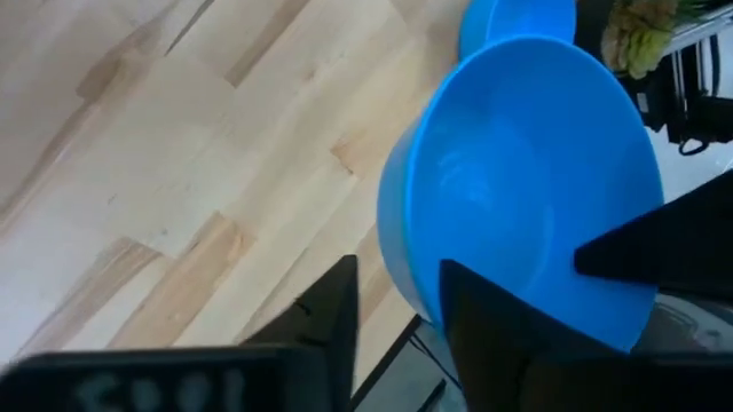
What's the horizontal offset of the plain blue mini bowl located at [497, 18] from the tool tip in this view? Right 0.112 metres.
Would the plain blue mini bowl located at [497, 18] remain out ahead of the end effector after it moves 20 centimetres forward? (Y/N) Y.
